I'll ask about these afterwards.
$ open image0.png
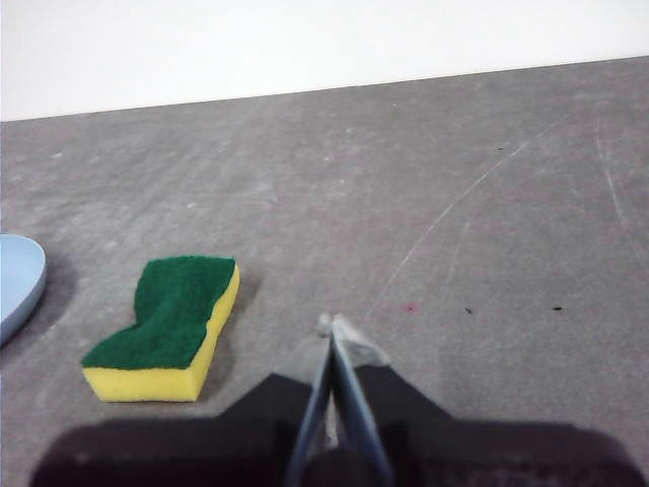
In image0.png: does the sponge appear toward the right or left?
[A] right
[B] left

B

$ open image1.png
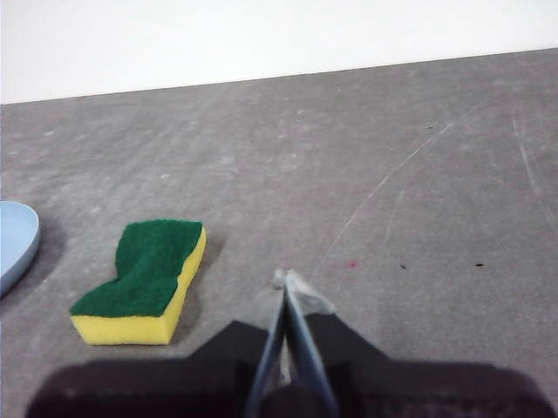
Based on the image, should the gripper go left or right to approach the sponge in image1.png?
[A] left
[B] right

A

